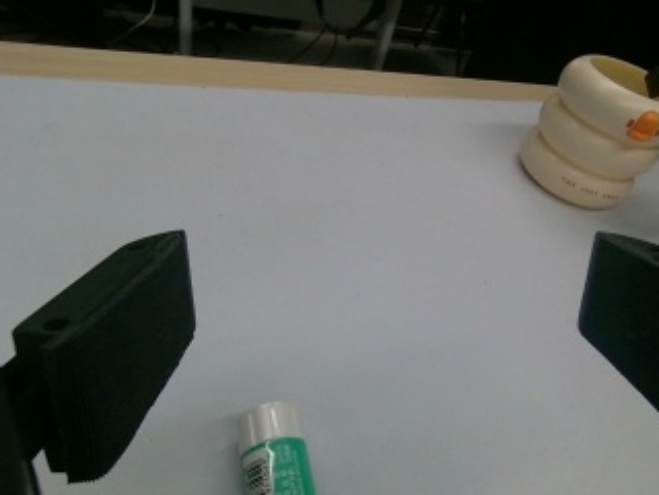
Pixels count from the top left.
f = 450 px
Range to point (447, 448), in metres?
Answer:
Along the camera's viewing axis, point (447, 448) is 0.199 metres out.
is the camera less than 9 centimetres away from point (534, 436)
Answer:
no
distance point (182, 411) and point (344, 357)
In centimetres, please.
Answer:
The Euclidean distance from point (182, 411) to point (344, 357) measures 7.7 centimetres.
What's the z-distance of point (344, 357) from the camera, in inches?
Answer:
Looking through the camera, point (344, 357) is about 8.7 inches away.
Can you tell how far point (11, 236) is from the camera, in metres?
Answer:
The range from the camera to point (11, 236) is 0.230 metres.
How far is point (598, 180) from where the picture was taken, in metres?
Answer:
The distance between the lens and point (598, 180) is 0.352 metres.
